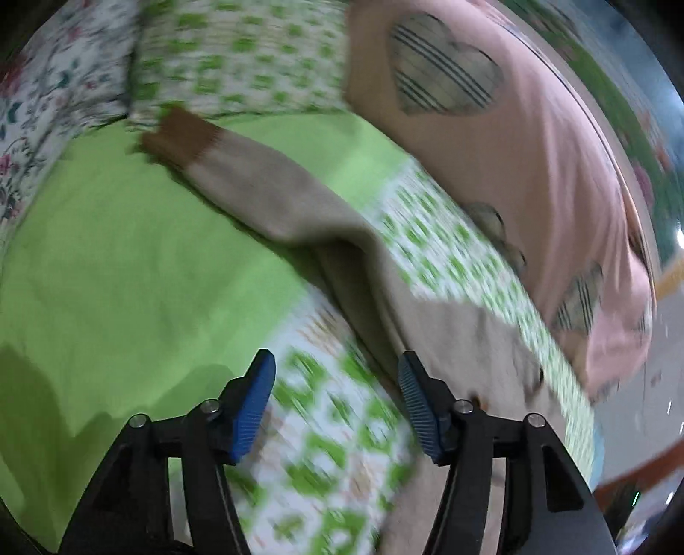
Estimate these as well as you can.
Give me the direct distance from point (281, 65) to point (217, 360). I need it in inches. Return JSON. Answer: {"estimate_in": 15}
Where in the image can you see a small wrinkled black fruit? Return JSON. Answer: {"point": null}
